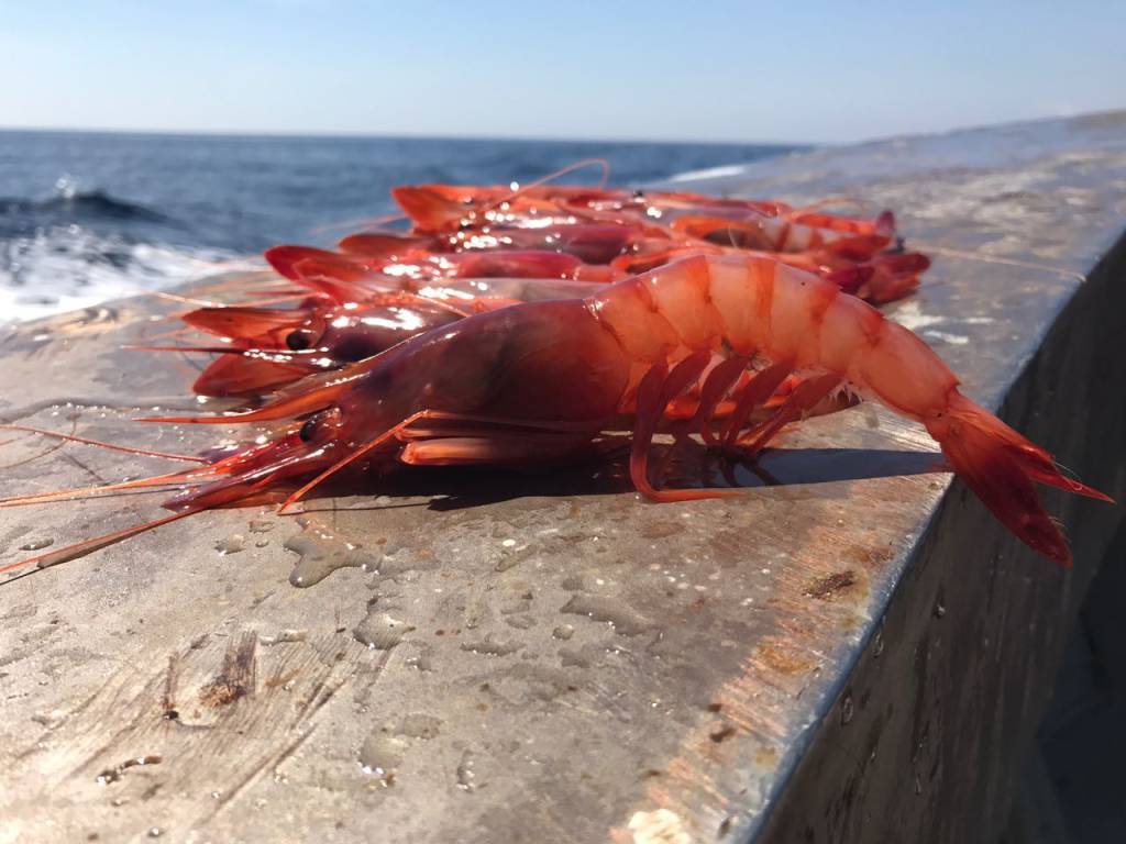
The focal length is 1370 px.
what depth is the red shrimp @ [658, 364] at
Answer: 0.244 m
